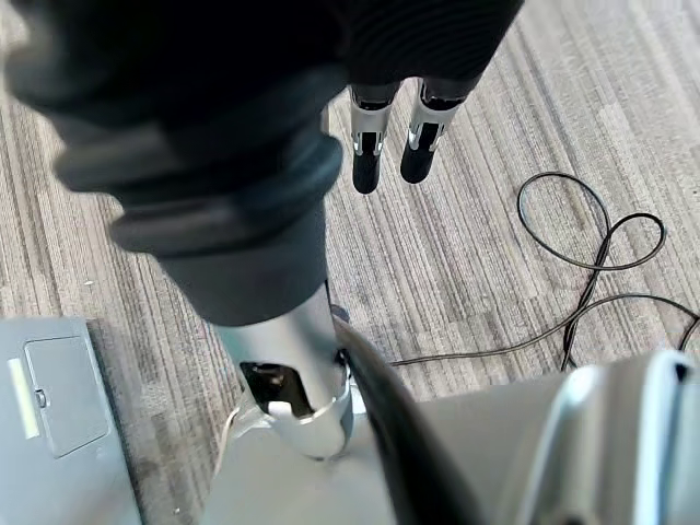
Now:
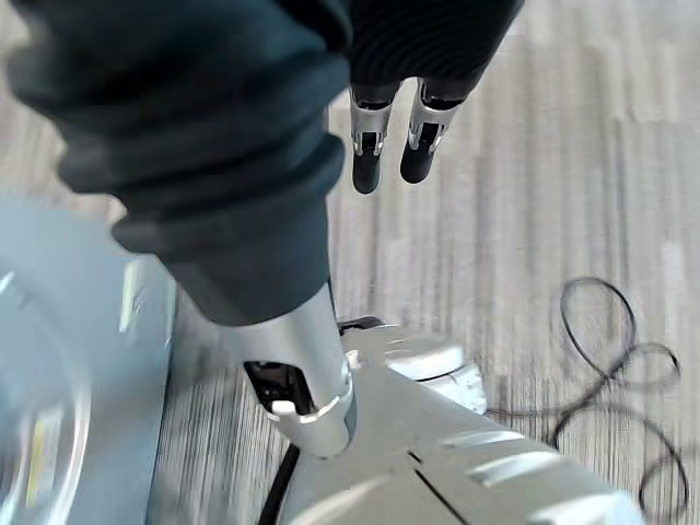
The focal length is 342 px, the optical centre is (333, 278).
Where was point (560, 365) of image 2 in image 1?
[542, 277]
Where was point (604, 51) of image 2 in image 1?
out of view
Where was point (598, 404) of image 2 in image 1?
[598, 300]
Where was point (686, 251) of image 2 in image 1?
[626, 108]
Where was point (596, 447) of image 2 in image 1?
[614, 347]
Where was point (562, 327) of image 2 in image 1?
[529, 237]
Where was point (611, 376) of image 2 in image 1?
[600, 267]
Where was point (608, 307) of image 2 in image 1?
[569, 198]
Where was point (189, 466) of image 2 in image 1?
out of view
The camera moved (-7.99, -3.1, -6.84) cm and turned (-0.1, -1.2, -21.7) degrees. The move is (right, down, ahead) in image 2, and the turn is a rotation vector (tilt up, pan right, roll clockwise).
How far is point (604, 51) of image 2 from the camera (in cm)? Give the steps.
In image 1: out of view, so can't triangulate
Depth ≈ 66.8 cm
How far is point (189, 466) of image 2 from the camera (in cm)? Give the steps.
In image 1: out of view, so can't triangulate
Depth ≈ 52.8 cm
